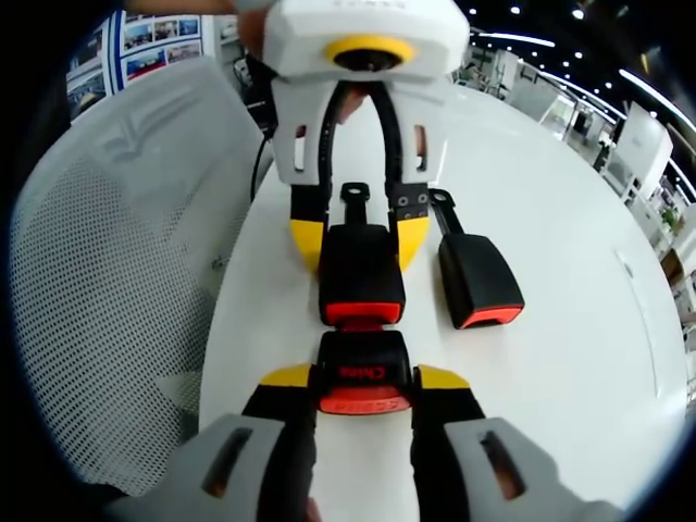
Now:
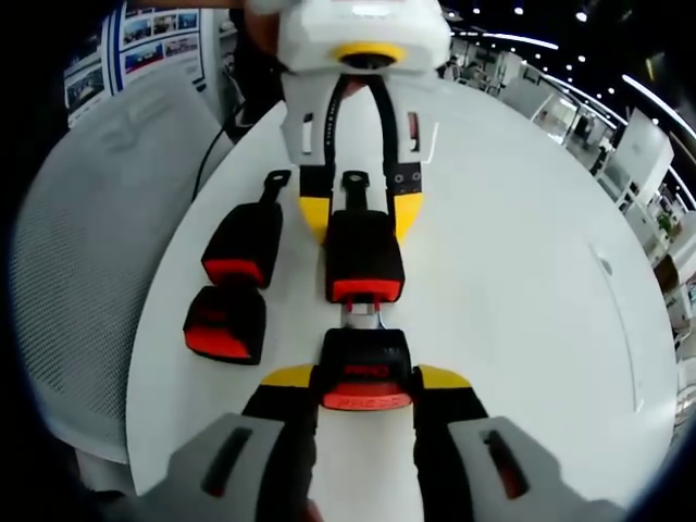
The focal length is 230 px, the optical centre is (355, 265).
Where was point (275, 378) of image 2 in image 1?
on the gripper
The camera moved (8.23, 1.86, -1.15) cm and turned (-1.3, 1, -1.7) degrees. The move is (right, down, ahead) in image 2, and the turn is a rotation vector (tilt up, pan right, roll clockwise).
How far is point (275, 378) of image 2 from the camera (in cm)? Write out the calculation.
Same point in image 1: it moves with the camera, so can't triangulate
Depth: about 8.7 cm
